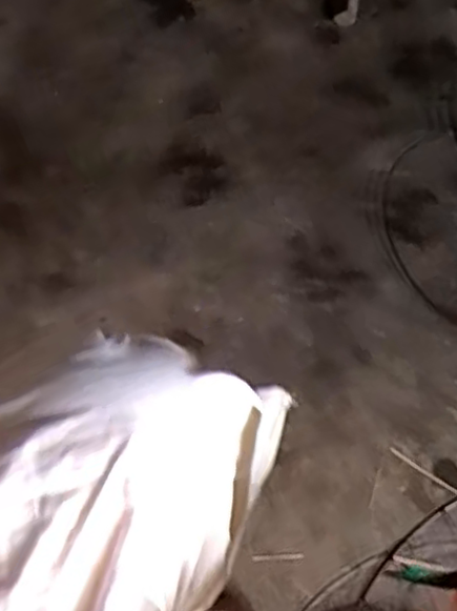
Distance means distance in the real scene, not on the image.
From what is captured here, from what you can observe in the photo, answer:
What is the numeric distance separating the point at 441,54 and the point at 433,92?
2.72 inches

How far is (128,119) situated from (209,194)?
151mm

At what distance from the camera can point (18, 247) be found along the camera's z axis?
88.9cm

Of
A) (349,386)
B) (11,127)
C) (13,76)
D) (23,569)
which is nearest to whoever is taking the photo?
(23,569)

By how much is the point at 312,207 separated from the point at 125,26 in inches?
17.23

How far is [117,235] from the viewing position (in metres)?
0.877

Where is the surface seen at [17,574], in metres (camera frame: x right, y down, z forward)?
(-0.086, 0.109, 0.295)

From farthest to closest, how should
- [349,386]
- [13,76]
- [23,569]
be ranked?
[13,76] → [349,386] → [23,569]

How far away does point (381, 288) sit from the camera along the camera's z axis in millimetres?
891

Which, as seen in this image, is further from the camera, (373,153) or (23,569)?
(373,153)

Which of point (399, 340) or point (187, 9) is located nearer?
point (399, 340)

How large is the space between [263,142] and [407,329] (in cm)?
35.2

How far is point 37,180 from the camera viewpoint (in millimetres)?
932

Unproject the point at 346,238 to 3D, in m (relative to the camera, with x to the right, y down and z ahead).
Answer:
(0.150, -0.086, 0.911)

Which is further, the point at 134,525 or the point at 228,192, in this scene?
the point at 228,192

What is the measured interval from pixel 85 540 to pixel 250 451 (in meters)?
0.137

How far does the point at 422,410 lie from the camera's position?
0.824 m

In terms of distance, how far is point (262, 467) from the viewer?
42.5cm

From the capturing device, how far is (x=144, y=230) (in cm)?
88.7

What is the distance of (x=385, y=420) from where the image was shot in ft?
2.688

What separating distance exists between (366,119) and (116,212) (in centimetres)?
38.2

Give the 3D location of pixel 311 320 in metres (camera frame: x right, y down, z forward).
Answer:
(0.095, 0.017, 0.828)

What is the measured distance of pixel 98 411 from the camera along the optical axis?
307 millimetres
